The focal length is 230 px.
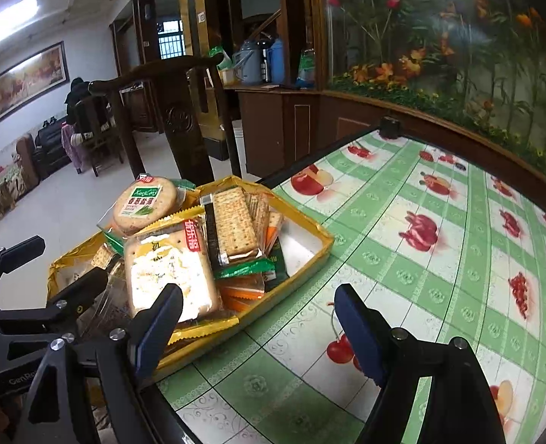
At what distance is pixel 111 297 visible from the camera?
0.154 m

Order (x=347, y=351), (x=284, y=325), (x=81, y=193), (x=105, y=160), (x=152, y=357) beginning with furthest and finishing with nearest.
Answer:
1. (x=105, y=160)
2. (x=81, y=193)
3. (x=284, y=325)
4. (x=347, y=351)
5. (x=152, y=357)

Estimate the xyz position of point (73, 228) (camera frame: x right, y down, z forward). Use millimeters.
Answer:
(-1703, 57, 1458)

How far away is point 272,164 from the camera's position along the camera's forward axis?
5.589 ft

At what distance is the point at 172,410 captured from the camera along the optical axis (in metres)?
0.132

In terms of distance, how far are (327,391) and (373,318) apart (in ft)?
0.395

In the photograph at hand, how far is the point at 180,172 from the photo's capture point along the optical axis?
0.637 m

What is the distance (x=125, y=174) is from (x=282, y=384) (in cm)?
262.5

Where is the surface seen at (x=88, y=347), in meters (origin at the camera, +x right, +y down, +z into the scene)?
(-0.067, 0.047, 0.057)

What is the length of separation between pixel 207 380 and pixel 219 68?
2003 mm

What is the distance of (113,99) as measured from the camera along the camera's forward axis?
397 millimetres

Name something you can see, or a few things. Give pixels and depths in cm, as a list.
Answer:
- green fruit-print cloth (394, 232): 29.4 cm

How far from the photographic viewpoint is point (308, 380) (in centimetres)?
16.1

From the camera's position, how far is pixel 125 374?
50 mm

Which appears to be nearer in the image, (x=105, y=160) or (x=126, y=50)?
(x=105, y=160)

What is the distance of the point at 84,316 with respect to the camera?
0.126 metres

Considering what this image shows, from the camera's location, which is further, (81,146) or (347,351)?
(81,146)

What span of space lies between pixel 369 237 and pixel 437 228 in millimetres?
128
